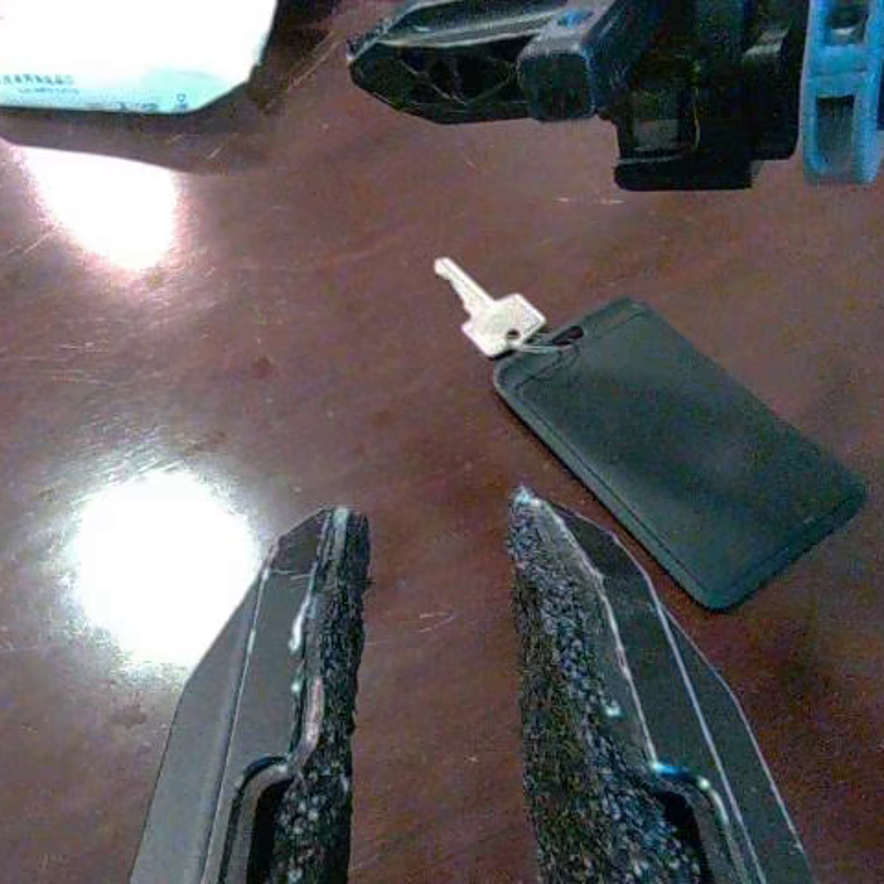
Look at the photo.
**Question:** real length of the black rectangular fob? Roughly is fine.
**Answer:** 4 in.

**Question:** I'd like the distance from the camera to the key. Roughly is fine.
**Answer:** 11 in.

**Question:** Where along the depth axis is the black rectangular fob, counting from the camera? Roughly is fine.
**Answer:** 9 in.

